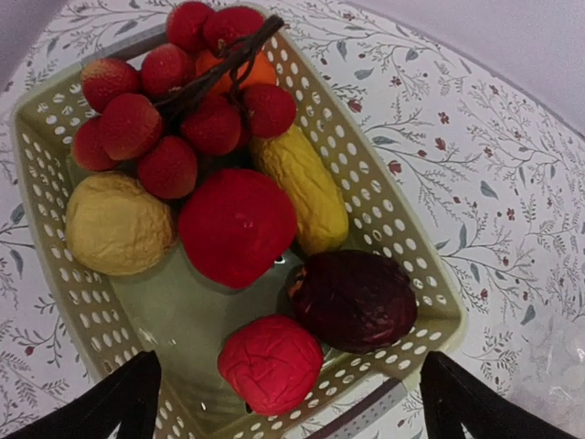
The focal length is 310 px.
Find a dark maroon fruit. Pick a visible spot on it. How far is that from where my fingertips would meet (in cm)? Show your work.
Where the fingertips would meet: pixel (290, 373), depth ≈ 9.4 cm
Dark maroon fruit: pixel (352, 297), depth ≈ 17.9 cm
Ahead = object depth - fingertip depth = 17.9 - 9.4 = 8.5 cm
Right of the fingertips ≈ 3.7 cm
Down from the fingertips ≈ -0.3 cm
Distance = sqrt(ahead^2 + right^2 + down^2) = sqrt(8.5^2 + 3.7^2 + (-0.3)^2) = 9.3 cm
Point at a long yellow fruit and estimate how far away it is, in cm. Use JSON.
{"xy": [287, 157], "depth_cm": 21.9}
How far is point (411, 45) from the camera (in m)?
0.347
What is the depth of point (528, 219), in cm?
31.8
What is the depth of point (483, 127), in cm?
33.7
